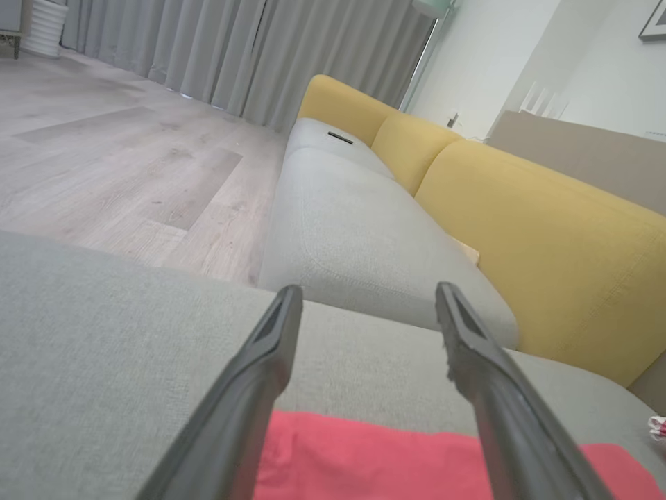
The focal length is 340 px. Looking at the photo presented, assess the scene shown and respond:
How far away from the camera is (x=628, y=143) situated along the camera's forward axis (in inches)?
38.85

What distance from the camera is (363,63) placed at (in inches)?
132.83

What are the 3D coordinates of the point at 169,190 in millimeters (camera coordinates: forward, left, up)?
(1433, 654, 238)

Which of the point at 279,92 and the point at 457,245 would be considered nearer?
the point at 457,245

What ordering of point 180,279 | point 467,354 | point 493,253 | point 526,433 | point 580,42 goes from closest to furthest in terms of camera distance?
point 526,433
point 467,354
point 180,279
point 493,253
point 580,42

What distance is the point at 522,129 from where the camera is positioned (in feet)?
5.044

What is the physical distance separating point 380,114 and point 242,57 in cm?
151.8

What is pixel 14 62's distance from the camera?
2.147 m

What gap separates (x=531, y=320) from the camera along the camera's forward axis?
2.524 feet

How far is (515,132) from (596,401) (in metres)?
1.463

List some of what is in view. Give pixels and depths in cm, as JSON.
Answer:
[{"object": "red cloth", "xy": [366, 458], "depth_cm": 21.7}]

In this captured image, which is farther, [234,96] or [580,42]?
[234,96]

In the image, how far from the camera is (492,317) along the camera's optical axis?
697 mm

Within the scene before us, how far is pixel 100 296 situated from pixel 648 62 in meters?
1.993

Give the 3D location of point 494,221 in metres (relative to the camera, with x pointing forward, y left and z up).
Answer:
(1.031, -0.512, 0.092)

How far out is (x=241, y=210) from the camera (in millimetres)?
1524

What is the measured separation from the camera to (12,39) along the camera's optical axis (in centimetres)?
232.7

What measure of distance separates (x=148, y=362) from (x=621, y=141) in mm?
1391
